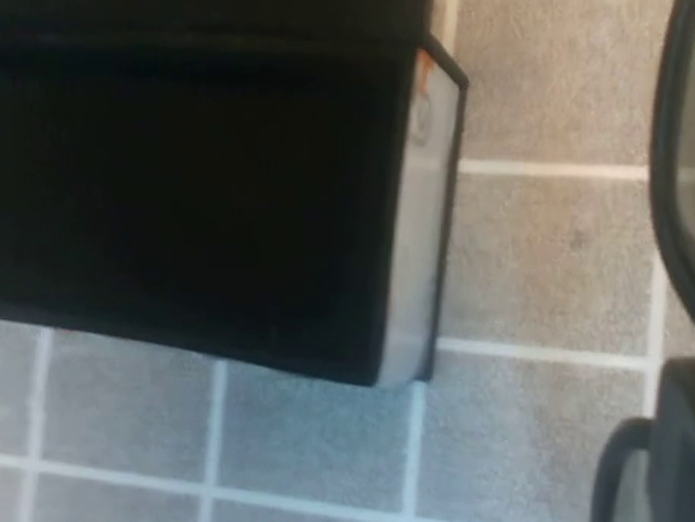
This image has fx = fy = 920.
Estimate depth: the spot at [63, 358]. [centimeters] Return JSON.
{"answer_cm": 23.9}

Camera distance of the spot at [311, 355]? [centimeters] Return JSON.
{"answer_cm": 18.6}

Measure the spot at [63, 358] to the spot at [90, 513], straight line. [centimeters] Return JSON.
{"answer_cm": 3.9}

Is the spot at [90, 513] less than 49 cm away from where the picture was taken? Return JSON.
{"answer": true}

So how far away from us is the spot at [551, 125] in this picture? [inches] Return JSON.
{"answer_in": 8.2}

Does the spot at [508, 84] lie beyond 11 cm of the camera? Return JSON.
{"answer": true}

